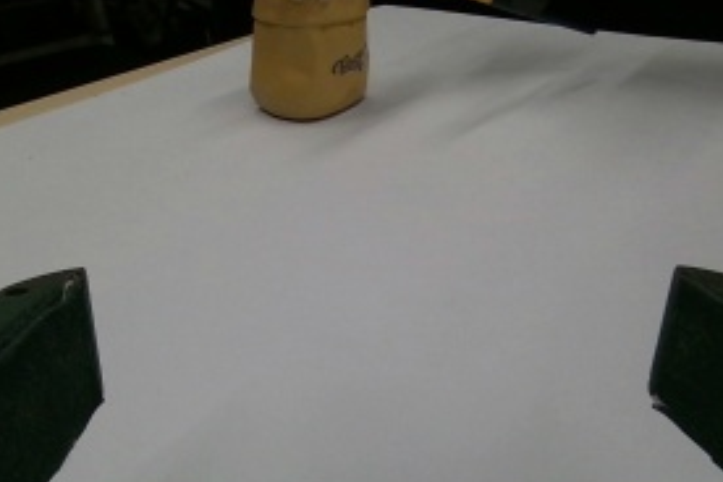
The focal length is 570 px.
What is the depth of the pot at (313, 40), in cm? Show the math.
True size ≈ 7.5 cm
Opposite edges: (253, 43), (369, 47)
Size in the image = √((369 - 253)² + (47 - 43)²) = 116 px
Depth = focal length · true size / size in the image = 570 · 7.5 / 116 = 36.9 cm
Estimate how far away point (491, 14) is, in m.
0.647
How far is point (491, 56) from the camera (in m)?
0.495
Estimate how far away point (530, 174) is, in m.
0.315
